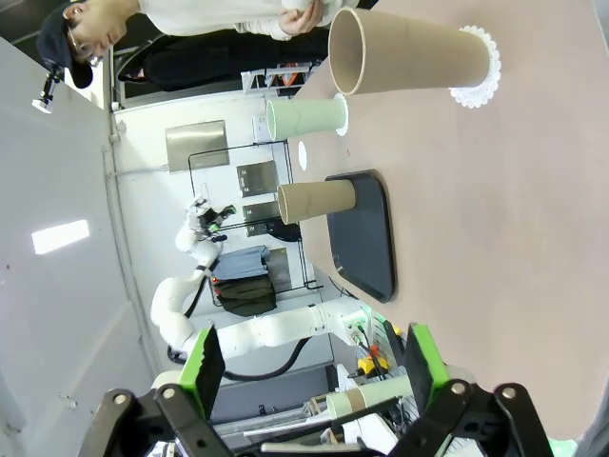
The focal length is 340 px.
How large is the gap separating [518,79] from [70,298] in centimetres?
326.8

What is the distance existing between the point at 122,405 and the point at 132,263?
4.82 metres

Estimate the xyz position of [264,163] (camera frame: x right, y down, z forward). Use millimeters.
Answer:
(-570, -980, 4485)

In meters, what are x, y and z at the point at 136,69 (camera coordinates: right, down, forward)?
(-1.297, -1.272, 2.186)

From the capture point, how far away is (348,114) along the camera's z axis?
69.8 cm

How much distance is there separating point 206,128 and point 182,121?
0.35 m

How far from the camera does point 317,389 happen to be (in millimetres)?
5284

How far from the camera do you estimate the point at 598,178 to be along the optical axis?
0.693ft

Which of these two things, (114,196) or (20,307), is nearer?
(20,307)

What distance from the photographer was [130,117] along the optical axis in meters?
4.09

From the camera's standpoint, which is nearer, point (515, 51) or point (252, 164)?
point (515, 51)

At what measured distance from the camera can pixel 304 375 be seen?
17.137ft

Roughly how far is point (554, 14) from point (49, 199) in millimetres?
3191

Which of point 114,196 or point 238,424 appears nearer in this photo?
point 114,196

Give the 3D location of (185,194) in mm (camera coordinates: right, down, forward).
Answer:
(-1606, -559, 4330)

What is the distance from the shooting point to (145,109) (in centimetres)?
411.8

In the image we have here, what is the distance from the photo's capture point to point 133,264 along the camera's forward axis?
14.111 ft

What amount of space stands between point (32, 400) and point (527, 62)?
2677 millimetres

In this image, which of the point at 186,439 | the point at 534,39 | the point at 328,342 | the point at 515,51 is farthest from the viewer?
the point at 328,342

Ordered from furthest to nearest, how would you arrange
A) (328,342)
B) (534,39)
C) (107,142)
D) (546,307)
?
(328,342) > (107,142) > (546,307) > (534,39)

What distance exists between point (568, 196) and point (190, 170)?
14.776 ft

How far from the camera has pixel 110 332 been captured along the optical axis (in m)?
3.22

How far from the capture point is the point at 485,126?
13.25 inches
